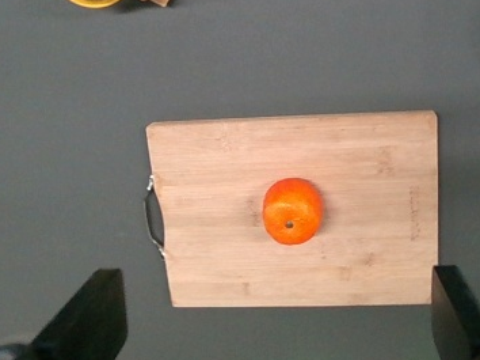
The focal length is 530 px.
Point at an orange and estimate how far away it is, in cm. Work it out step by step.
Position in the image: (293, 211)
Edge pixels: (293, 178), (293, 245)
Size in the image = 245 - 178 = 67 px
Actual size: about 7.1 cm
Depth = focal length * actual size / size in the image = 530 * 7.1 / 67 = 56.2 cm
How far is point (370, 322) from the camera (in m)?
0.651
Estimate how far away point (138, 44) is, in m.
0.591
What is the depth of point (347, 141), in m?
0.591
